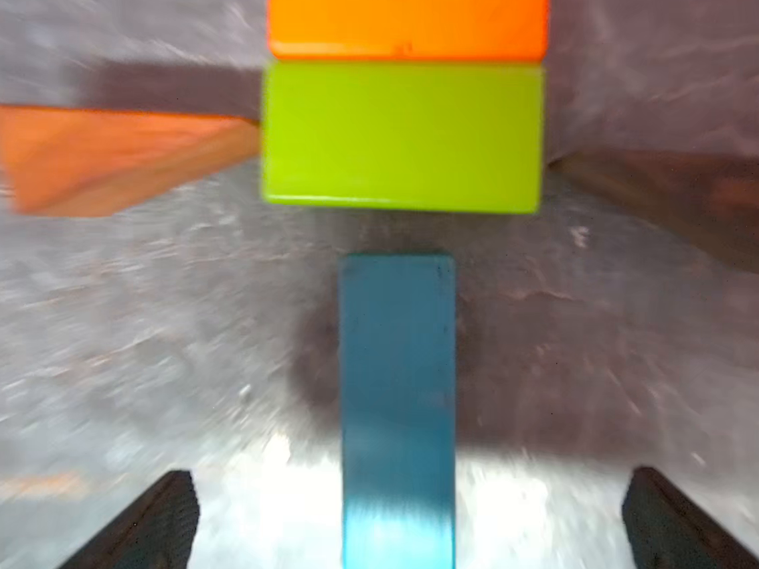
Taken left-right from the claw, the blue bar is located 0.2 cm left.
